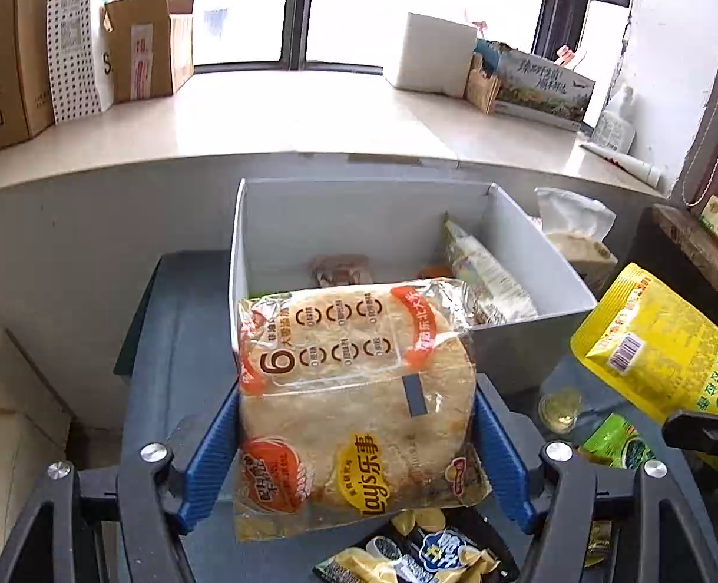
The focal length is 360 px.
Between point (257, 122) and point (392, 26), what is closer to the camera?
point (257, 122)

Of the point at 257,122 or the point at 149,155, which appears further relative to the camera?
the point at 257,122

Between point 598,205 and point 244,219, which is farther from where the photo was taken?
point 598,205

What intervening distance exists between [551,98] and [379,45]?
44.9 cm

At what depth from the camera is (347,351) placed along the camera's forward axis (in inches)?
4.39

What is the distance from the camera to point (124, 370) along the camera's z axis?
1.615 ft

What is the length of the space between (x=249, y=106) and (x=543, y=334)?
19.87 inches

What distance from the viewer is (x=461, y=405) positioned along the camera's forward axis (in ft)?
0.34

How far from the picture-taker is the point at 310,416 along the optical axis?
100mm

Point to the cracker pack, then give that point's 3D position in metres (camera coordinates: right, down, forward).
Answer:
(359, 394), at (0.000, 0.030, 0.104)

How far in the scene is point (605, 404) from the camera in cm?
32.3

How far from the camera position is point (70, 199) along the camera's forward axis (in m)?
0.33

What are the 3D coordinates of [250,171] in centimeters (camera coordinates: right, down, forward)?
(-12.0, -13.2, 37.0)

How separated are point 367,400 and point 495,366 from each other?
19.9 centimetres

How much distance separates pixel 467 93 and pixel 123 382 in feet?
3.06

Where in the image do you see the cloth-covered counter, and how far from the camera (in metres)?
[176, 347], 0.320 metres

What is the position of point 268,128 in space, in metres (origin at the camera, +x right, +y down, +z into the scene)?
(-0.116, -0.207, 0.419)

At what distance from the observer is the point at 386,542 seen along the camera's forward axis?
8.15 inches

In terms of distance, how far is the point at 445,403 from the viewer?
4.08 inches

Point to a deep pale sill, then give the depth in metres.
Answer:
(247,123), 0.426 metres

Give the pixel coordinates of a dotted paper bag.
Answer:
(76, 17)
